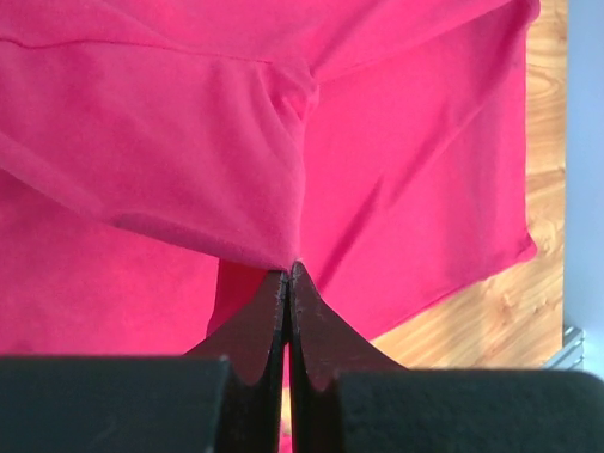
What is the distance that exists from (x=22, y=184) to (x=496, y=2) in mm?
407

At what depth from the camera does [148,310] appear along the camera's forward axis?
267 millimetres

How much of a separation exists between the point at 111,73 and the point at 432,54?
0.948ft

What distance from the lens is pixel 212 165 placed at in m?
0.226

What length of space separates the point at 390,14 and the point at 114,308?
28.0 cm

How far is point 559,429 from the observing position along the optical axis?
0.031 meters

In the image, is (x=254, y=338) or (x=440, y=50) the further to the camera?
(x=440, y=50)

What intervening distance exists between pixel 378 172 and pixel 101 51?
23.0 centimetres

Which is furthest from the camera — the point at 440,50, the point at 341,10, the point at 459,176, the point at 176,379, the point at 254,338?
the point at 459,176

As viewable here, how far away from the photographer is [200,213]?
8.34 inches

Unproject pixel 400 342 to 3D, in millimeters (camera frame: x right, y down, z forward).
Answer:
(88, 104, 426)

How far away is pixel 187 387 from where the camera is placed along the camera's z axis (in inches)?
1.26

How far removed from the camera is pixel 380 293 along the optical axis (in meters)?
0.399

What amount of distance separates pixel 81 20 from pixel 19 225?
101 millimetres

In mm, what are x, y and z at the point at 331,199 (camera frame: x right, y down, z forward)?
(22, -21, 350)

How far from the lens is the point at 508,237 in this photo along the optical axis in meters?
0.530

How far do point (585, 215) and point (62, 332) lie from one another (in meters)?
0.672

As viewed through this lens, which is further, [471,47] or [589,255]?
[589,255]

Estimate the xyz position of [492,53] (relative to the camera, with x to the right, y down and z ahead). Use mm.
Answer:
(190, -174, 463)

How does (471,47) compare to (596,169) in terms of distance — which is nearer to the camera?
(471,47)

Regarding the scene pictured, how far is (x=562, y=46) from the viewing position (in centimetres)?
56.7

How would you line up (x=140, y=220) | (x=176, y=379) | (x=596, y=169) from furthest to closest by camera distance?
(x=596, y=169), (x=140, y=220), (x=176, y=379)

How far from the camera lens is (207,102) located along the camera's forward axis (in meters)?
0.242
